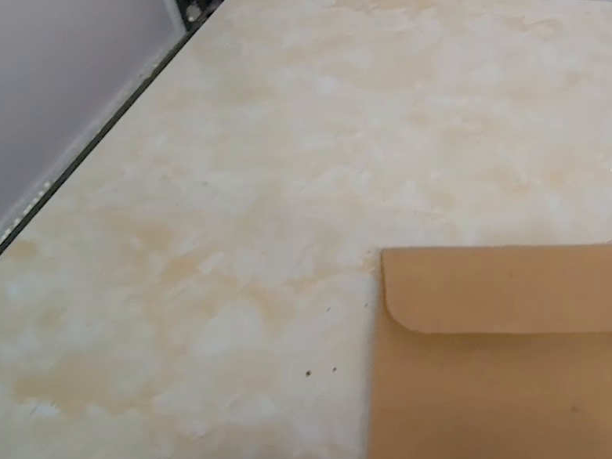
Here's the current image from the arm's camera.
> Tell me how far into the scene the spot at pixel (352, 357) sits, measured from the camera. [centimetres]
17.9
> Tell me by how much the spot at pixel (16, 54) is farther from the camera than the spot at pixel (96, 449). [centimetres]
18.8
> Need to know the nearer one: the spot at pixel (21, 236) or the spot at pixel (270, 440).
spot at pixel (270, 440)
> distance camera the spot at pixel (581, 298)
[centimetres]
17.2
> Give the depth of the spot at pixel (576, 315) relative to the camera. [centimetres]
16.9
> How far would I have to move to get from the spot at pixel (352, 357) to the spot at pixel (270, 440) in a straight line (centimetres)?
3.6
